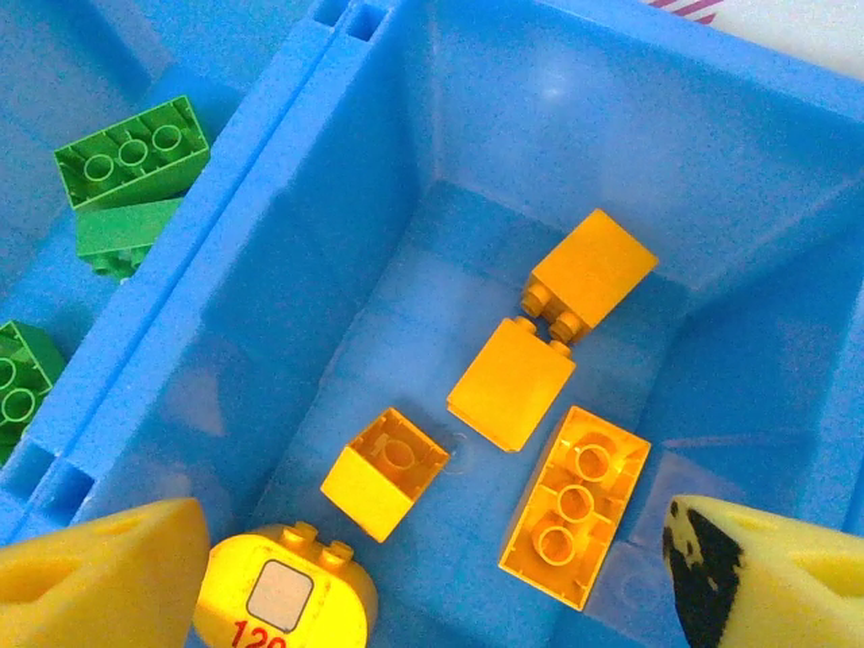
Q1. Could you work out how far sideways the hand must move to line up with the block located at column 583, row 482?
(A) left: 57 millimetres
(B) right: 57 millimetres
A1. B

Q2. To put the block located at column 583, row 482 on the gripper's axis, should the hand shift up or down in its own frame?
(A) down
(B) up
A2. A

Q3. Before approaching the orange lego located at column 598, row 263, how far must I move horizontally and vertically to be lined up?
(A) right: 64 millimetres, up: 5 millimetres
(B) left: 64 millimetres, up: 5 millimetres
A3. A

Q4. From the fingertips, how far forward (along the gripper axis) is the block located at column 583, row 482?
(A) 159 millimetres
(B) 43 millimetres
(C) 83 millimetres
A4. C

